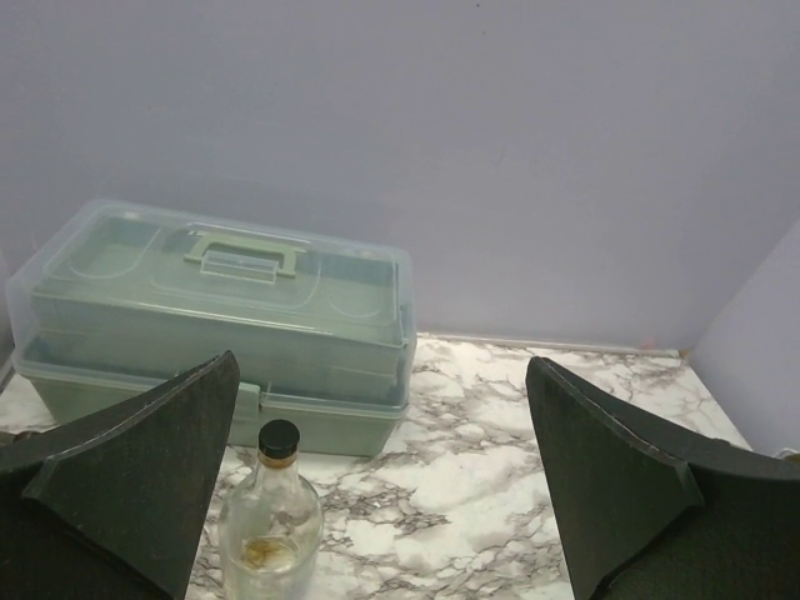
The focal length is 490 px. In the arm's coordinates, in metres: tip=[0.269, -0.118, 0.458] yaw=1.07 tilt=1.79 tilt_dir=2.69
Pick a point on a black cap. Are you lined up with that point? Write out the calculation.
Black cap: at (279, 438)
Going straight down, the gripper lands: below the picture
Gap right in the picture ≈ -0.039 m
Gap up in the picture ≈ 0.110 m
Picture right, in the arm's axes = (cos(yaw), sin(yaw)) = (cos(1.07), sin(1.07)) = (0.480, 0.877)
Picture up, in the arm's axes = (-sin(yaw), cos(yaw)) = (-0.877, 0.480)
Move = gap right · picture right + gap up · picture up = -0.039 · (0.480, 0.877) + 0.110 · (-0.877, 0.480) = (-0.115, 0.019) m
New position = tip + move = (0.269, -0.118) + (-0.115, 0.019) = (0.154, -0.099) m
Length of the move = √((-0.115)² + 0.019²) = 0.117 m
Lined up (within 0.02 m)? 0.117 ≥ 0.02, so no
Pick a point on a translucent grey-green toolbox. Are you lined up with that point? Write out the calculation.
Translucent grey-green toolbox: at (138, 293)
Going straight down, the gripper lands: below the picture
Gap right in the picture ≈ -0.210 m
Gap up in the picture ≈ 0.286 m
Picture right, in the arm's axes = (cos(yaw), sin(yaw)) = (cos(1.07), sin(1.07)) = (0.480, 0.877)
Picture up, in the arm's axes = (-sin(yaw), cos(yaw)) = (-0.877, 0.480)
Move = gap right · picture right + gap up · picture up = -0.210 · (0.480, 0.877) + 0.286 · (-0.877, 0.480) = (-0.352, -0.047) m
New position = tip + move = (0.269, -0.118) + (-0.352, -0.047) = (-0.083, -0.165) m
Length of the move = √((-0.352)² + (-0.047)²) = 0.355 m
Lined up (within 0.02 m)? 0.355 ≥ 0.02, so no
